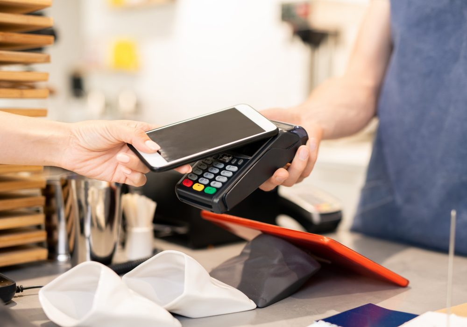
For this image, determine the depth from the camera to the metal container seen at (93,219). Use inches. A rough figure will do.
Looks like 34 in.
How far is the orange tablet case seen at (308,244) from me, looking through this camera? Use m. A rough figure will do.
It's 0.78 m away.
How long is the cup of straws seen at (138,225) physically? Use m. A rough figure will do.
I'd guess 0.08 m.
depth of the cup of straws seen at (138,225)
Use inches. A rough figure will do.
Approximately 36 in.
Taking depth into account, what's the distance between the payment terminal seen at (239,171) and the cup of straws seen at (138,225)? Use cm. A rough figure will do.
About 23 cm, straight-line.
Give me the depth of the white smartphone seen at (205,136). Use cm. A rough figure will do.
The camera is 75 cm from the white smartphone seen at (205,136).
